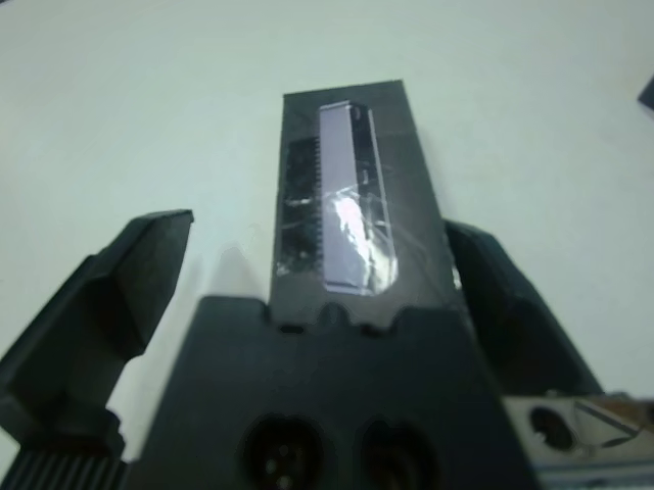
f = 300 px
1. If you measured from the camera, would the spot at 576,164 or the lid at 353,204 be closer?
the lid at 353,204
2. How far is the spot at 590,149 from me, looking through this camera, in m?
0.132 m
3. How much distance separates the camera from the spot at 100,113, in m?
0.198 m
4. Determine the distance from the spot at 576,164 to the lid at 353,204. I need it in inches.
4.3 in
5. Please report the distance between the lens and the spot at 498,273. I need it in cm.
7.6 cm
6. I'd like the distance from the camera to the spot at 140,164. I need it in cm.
16.9 cm
